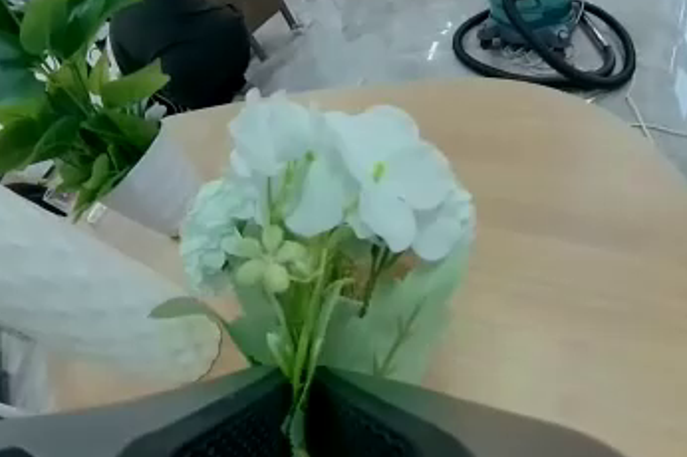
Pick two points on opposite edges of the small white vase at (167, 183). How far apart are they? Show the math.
Real size ≈ 8.0 cm
Endpoints: (135, 220), (188, 160)
Size in pixels = sqrt((188 - 135)^2 + (220 - 160)^2) = 80 px
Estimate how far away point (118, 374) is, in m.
0.253
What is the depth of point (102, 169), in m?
0.218
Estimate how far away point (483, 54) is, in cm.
94.6
